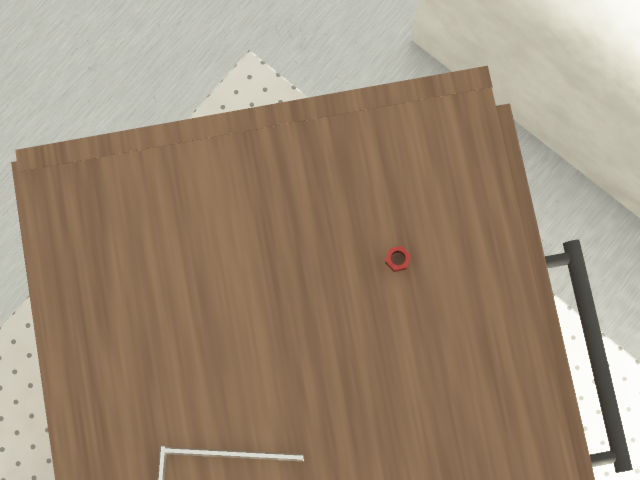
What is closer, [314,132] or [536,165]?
[314,132]

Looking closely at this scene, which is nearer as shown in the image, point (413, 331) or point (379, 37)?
point (413, 331)

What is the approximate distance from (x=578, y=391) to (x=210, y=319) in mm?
493

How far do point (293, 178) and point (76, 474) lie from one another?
207 millimetres

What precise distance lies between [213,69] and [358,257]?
114.7 cm

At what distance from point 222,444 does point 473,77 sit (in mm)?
259

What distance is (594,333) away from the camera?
0.773 meters

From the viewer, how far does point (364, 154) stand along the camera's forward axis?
2.392ft

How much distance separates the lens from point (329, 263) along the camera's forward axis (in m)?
0.716

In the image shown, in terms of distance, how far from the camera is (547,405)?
69.9 centimetres

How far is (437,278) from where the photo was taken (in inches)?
28.10

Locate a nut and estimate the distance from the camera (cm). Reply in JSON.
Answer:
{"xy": [394, 266], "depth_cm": 70.8}

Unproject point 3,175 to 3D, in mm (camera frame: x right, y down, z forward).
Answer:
(-453, -92, 1789)

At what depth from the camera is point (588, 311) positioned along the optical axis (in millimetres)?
776

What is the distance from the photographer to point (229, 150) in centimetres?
73.0

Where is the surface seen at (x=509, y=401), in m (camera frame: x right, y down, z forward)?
(0.106, 0.090, 0.699)

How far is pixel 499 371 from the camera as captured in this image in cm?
70.3
